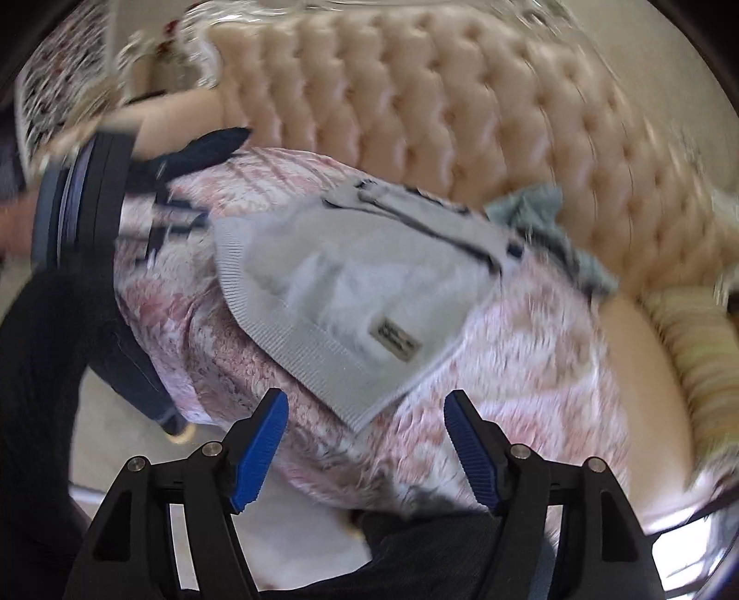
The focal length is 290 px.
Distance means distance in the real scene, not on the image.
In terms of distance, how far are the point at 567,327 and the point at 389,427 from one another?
306 mm

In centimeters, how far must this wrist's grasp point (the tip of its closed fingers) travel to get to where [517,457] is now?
7.7

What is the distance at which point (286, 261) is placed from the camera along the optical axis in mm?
306

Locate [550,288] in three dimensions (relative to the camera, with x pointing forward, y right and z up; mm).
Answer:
(398, 307, 48)

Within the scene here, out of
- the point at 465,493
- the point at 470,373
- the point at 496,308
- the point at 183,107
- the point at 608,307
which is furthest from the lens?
the point at 183,107

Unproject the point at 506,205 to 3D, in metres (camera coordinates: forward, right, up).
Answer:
(0.549, 0.317, 0.253)

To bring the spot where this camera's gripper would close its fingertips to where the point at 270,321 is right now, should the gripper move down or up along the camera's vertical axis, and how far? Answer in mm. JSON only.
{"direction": "up", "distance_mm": 33}

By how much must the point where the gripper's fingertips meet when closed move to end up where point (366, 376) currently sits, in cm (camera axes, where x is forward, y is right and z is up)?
(10.6, -0.1, -1.3)

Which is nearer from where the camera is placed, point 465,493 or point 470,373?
point 465,493

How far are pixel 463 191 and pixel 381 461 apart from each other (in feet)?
2.131

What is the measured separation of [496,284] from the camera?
1.120 feet

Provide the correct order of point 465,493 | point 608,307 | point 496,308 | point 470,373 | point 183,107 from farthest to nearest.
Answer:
point 183,107 > point 608,307 > point 496,308 > point 470,373 > point 465,493

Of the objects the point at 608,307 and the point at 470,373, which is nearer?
the point at 470,373

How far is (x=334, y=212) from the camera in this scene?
0.401 meters

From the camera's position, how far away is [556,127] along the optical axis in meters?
0.457

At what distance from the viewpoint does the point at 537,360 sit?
28.2 cm

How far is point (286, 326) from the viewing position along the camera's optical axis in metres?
0.254

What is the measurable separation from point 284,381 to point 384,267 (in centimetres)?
17.1

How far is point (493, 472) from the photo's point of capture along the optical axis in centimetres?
6.2

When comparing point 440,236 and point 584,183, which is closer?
point 440,236

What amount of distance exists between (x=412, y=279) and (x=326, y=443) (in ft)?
0.648

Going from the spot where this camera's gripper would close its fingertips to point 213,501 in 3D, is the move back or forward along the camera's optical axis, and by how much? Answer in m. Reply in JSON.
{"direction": "back", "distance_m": 0.080}

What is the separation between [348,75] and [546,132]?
0.508m

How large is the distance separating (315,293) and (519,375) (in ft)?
0.752

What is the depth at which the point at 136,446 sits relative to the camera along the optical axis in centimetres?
48.2

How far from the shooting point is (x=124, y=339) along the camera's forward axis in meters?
0.290

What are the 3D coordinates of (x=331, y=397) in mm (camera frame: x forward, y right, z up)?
(226, -28, -65)
